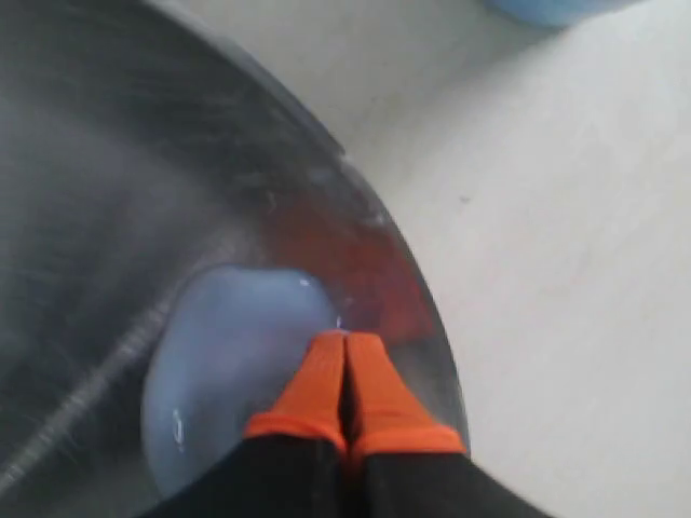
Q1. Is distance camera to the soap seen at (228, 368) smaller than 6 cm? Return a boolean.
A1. False

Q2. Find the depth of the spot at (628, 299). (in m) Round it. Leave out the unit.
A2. 0.19

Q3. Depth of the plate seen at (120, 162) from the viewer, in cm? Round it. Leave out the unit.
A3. 11

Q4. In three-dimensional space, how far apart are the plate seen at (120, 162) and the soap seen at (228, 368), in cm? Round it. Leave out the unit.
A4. 5

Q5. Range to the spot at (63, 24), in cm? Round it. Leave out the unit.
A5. 10

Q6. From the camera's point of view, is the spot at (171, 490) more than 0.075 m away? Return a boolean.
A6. True

